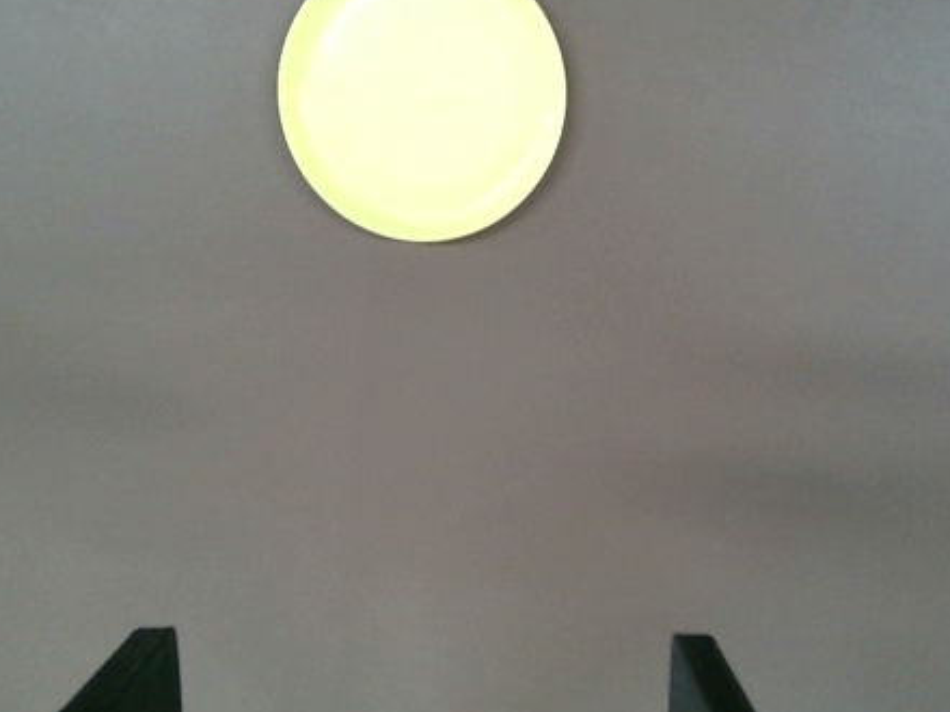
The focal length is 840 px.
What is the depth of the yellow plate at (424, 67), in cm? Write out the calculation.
Real span ≈ 18.4 cm
Edge pixels: (279, 91), (564, 91)
Span in the image = 564 - 279 = 285 px
Distance = focal length · real span / span in the image = 840 · 18.4 / 285 = 54.2 cm
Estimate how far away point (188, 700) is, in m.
0.682
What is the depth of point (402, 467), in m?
0.621
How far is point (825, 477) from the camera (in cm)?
60.7
